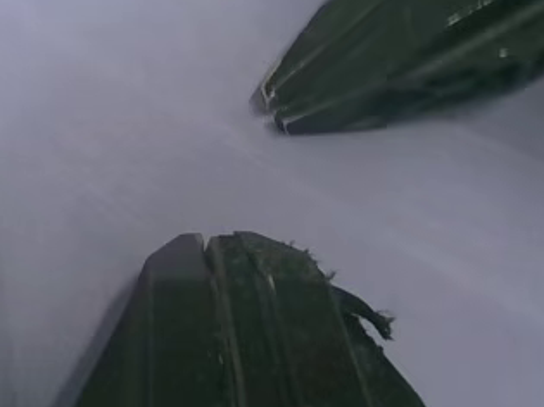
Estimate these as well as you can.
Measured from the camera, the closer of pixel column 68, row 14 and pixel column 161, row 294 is pixel column 161, row 294.
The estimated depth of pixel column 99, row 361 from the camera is 2.7 inches.
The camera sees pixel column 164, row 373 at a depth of 2.4 inches.
